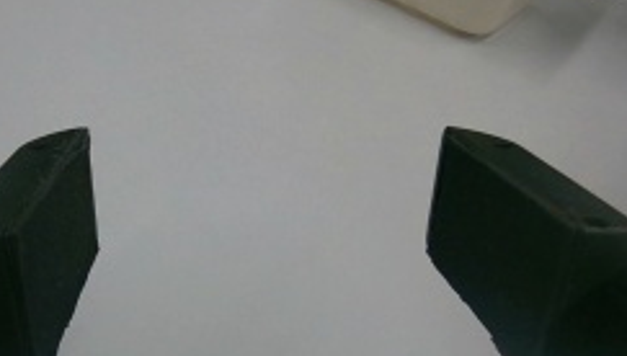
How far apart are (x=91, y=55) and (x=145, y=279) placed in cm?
16.9

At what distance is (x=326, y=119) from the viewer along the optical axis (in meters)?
0.328

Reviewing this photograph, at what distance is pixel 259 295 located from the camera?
225mm

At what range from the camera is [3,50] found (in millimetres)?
306

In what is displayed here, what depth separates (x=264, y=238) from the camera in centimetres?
24.9

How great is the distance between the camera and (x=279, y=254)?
24.5cm

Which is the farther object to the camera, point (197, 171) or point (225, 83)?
point (225, 83)

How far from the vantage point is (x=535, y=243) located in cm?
8.5

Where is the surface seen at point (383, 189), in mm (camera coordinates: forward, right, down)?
(294, 34, 6)

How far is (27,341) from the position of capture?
0.071 metres

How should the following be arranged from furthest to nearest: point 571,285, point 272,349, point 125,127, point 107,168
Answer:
point 125,127 → point 107,168 → point 272,349 → point 571,285

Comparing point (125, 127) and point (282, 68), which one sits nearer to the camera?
point (125, 127)

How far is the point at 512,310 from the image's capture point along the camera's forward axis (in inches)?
3.52

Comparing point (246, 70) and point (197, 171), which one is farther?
point (246, 70)

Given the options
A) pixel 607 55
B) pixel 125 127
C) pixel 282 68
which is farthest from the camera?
pixel 607 55

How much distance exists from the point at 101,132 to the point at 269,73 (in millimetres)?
119

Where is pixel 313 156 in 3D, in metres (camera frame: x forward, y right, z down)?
(0.301, -0.001, -0.012)

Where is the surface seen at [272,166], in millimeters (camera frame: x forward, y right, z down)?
(287, -22, -6)

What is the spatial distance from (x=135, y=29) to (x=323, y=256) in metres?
0.205

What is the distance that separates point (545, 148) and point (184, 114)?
0.215 m

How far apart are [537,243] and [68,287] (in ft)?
0.233

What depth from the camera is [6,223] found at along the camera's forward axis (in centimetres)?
6.9

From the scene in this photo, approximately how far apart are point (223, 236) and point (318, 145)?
0.088 metres
